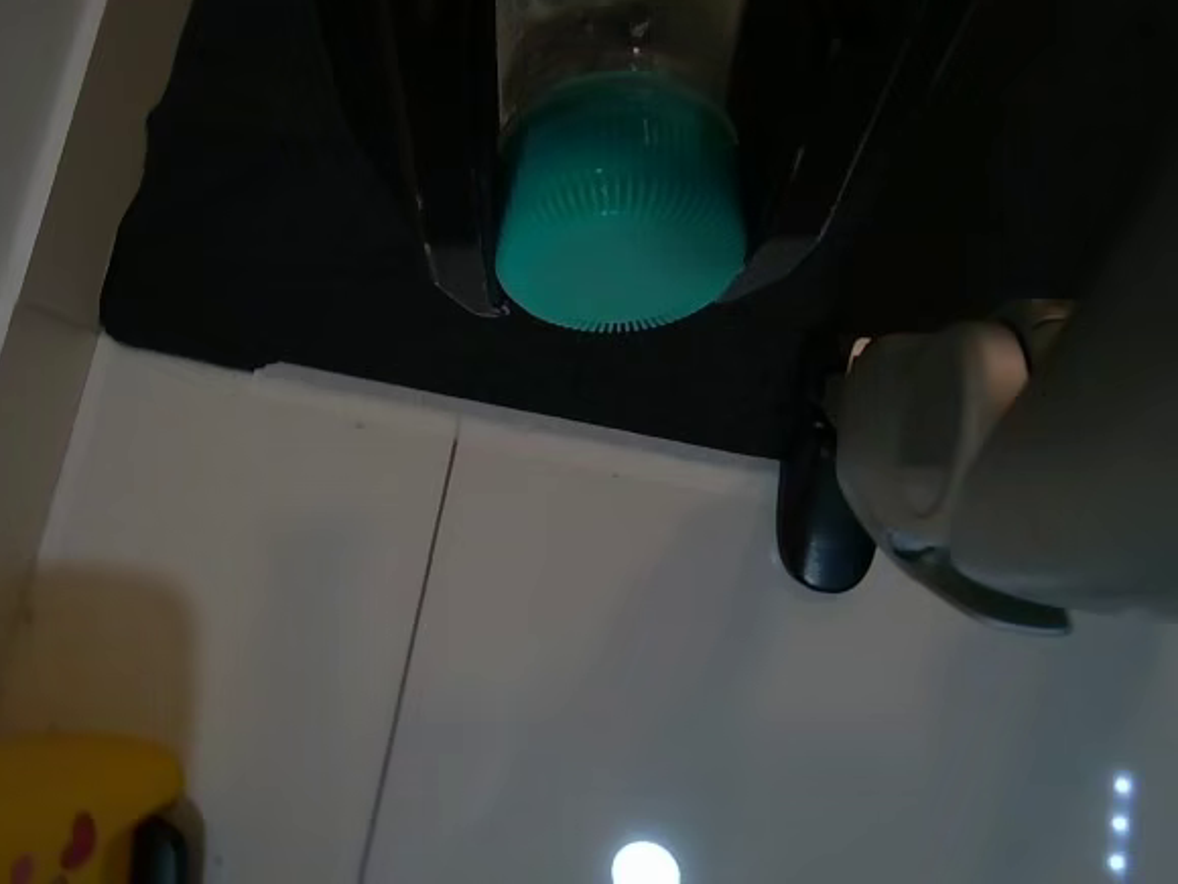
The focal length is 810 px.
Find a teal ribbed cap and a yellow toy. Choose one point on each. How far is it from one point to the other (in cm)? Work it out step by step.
Teal ribbed cap: at (624, 224), depth ~ 7.9 cm
Yellow toy: at (66, 824), depth ~ 48.4 cm
Difference across the image ~ 39.9 cm
Depth difference = 48.4 - 7.9 = 40.5 cm
Total distance = sqrt(difference across the image**2 + depth difference**2) = sqrt(39.9**2 + 40.5**2) = 56.9 cm
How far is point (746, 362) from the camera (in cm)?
58.4
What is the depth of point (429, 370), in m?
0.592
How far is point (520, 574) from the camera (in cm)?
56.8
